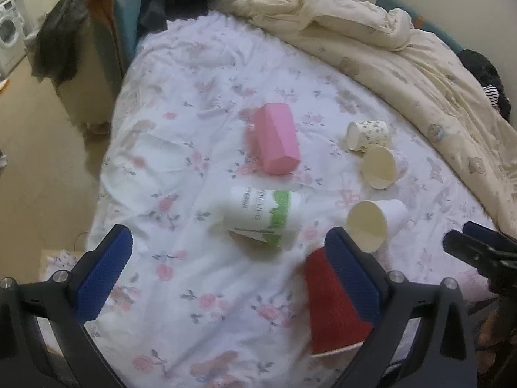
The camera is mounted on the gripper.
Input: In the frame, is the plain white cup near x=373, y=221 to the right or to the left of the pink box near x=274, y=127?
Output: right
Input: Does the pink box near x=274, y=127 measure narrower than 100 mm? True or false?
Output: true
Input: To land on the pink box near x=274, y=127, should the plain white cup near x=373, y=221 move up or down on screen?
Output: up
